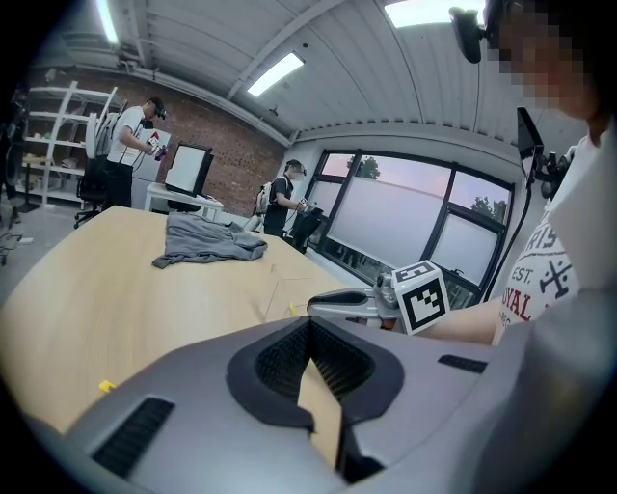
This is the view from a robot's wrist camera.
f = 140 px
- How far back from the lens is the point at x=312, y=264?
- 0.801 metres.
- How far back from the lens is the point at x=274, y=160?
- 3.483 metres.
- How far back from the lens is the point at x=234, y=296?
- 0.317 metres.
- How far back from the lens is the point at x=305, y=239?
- 2.454 metres.
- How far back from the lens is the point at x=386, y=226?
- 2.165 metres.
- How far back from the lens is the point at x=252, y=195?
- 3.491 metres.
